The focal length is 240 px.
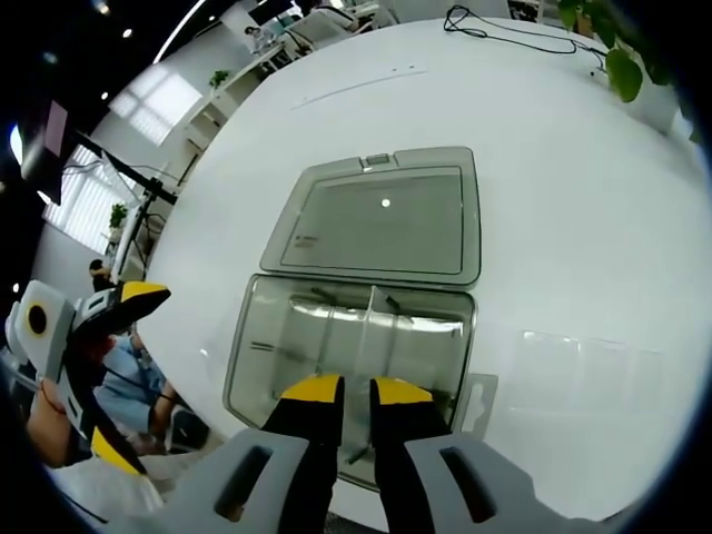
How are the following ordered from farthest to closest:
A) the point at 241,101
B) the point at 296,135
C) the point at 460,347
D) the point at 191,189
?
the point at 241,101
the point at 191,189
the point at 296,135
the point at 460,347

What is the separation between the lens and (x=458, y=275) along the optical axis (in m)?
0.12

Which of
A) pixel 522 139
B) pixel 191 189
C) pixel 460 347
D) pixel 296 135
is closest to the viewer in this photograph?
pixel 460 347

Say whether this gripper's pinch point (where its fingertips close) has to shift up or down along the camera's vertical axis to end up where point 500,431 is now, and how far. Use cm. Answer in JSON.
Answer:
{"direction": "down", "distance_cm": 4.0}

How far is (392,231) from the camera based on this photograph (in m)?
0.16

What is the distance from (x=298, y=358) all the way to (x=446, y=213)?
0.530 feet

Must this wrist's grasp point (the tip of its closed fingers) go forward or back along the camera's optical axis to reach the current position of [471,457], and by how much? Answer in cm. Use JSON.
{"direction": "back", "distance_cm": 7.9}

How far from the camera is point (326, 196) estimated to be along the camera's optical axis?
0.20 m

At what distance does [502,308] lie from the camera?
0.13m

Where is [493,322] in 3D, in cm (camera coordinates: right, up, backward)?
(9.0, -3.3, -13.4)

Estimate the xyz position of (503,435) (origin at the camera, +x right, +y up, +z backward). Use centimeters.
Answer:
(9.4, -10.5, -10.2)

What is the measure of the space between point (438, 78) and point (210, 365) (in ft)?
1.67

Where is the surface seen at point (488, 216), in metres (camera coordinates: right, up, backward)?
(0.103, 0.044, -0.159)

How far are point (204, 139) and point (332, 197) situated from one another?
4810 mm

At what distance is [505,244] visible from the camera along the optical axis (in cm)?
14.6

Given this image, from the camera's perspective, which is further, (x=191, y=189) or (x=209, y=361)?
(x=191, y=189)

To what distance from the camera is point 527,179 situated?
0.495 feet

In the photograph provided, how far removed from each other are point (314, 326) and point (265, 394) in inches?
3.17

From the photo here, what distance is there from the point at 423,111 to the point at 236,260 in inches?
11.82

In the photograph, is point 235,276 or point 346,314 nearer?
point 346,314

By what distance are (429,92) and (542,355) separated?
1.076 feet

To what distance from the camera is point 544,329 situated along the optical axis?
115 millimetres

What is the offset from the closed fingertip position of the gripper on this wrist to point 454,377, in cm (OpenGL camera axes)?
(5.8, -0.5, -0.5)

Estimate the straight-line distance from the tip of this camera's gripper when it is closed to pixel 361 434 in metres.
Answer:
0.05

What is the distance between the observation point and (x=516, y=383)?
11.2 centimetres

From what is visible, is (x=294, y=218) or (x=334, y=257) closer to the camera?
(x=334, y=257)

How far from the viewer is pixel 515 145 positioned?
165 millimetres
